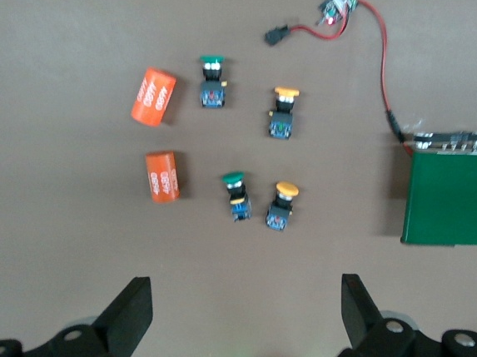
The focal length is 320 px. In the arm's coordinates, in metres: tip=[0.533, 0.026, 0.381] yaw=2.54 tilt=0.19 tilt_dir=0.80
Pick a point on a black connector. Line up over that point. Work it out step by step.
Black connector: pixel (275, 36)
Going straight down, the gripper lands at: (270, 134)
Error right in the picture ≈ 0.009 m
Error up in the picture ≈ 0.154 m
Picture right, in the arm's axes = (cos(yaw), sin(yaw)) = (cos(2.54), sin(2.54)) = (-0.824, 0.566)
Picture up, in the arm's axes = (-sin(yaw), cos(yaw)) = (-0.566, -0.824)
Move = error right * picture right + error up * picture up = 0.009 * (-0.824, 0.566) + 0.154 * (-0.566, -0.824) = (-0.095, -0.122) m
New position = tip + move = (0.533, 0.026) + (-0.095, -0.122) = (0.438, -0.096) m
Length of the move = sqrt((-0.095)^2 + (-0.122)^2) = 0.155 m
Already lined up (within 0.02 m)? 0.155 >= 0.02, so no
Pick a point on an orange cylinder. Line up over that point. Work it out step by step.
Orange cylinder: pixel (158, 84)
Going straight down, the gripper lands at: (270, 134)
Error right in the picture ≈ -0.167 m
Error up in the picture ≈ 0.086 m
Picture right, in the arm's axes = (cos(yaw), sin(yaw)) = (cos(2.54), sin(2.54)) = (-0.824, 0.566)
Picture up, in the arm's axes = (-sin(yaw), cos(yaw)) = (-0.566, -0.824)
Move = error right * picture right + error up * picture up = -0.167 * (-0.824, 0.566) + 0.086 * (-0.566, -0.824) = (0.089, -0.165) m
New position = tip + move = (0.533, 0.026) + (0.089, -0.165) = (0.622, -0.139) m
Length of the move = sqrt(0.089^2 + (-0.165)^2) = 0.187 m
Already lined up (within 0.02 m)? 0.187 >= 0.02, so no
